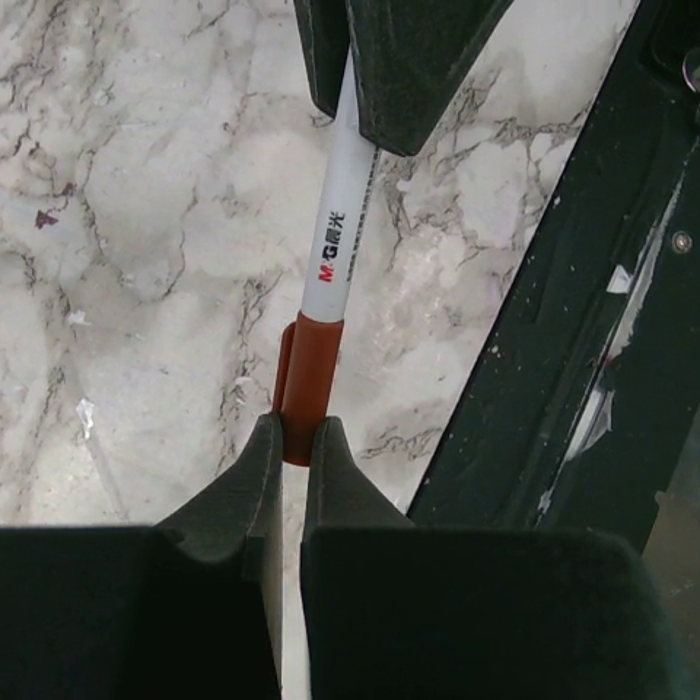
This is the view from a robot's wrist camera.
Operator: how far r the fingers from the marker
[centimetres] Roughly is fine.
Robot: around 3 centimeters
